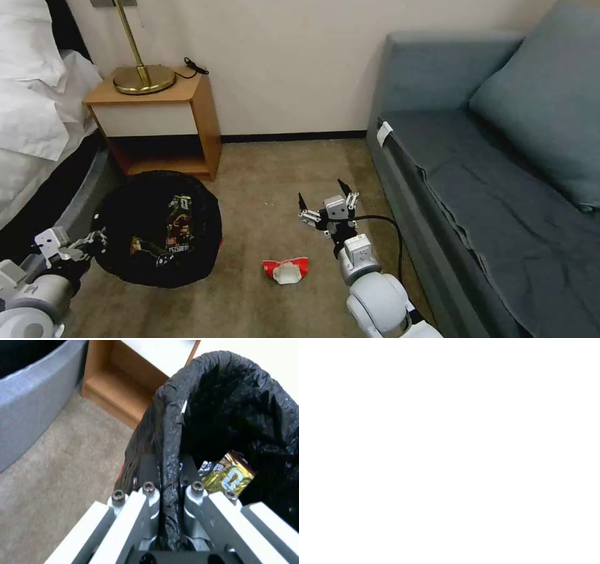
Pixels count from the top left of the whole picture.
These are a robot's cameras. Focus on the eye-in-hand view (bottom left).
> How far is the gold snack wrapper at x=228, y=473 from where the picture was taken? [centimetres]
About 24.9 centimetres from the camera.
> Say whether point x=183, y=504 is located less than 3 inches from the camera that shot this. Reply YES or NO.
NO
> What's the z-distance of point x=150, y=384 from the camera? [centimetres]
The depth is 95.3 centimetres.
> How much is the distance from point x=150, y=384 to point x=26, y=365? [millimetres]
Somewhere around 655 millimetres.
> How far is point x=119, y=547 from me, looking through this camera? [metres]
Somewhere near 0.057 metres.
